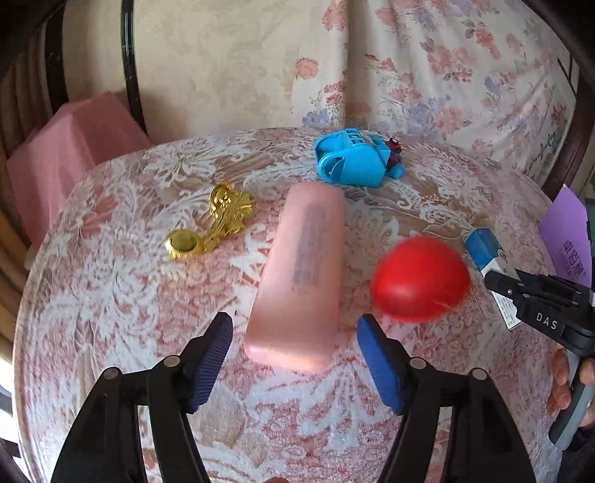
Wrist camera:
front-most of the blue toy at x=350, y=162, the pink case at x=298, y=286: the pink case
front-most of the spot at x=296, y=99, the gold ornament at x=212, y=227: the gold ornament at x=212, y=227
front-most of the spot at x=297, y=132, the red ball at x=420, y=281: the red ball at x=420, y=281
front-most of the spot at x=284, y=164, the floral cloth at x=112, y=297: the floral cloth at x=112, y=297
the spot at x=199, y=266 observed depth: 16.6 centimeters
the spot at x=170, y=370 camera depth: 6.6 centimeters
